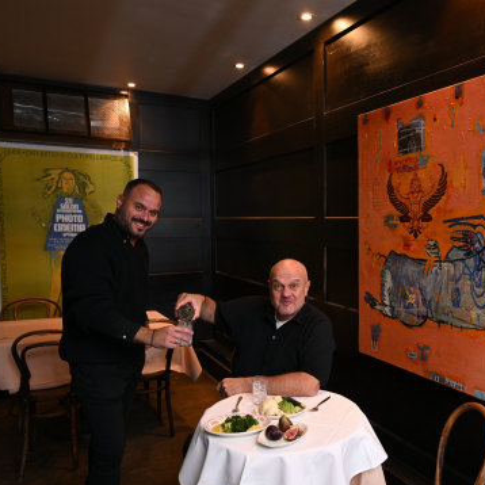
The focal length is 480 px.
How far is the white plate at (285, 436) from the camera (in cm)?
159.3
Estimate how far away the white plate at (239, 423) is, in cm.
175.0
